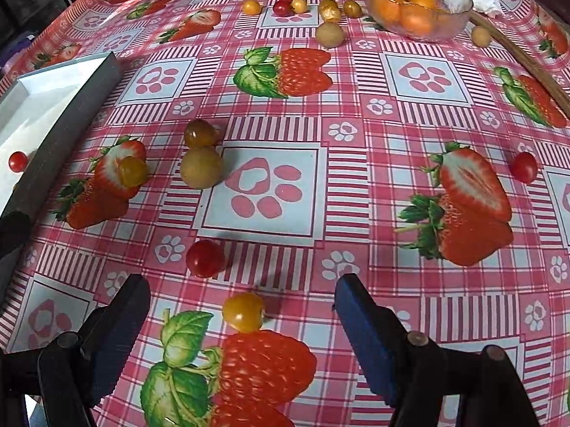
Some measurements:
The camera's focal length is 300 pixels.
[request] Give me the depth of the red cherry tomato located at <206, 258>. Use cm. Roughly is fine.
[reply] I'd estimate 15 cm.
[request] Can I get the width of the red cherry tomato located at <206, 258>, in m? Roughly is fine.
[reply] 0.02 m or so.
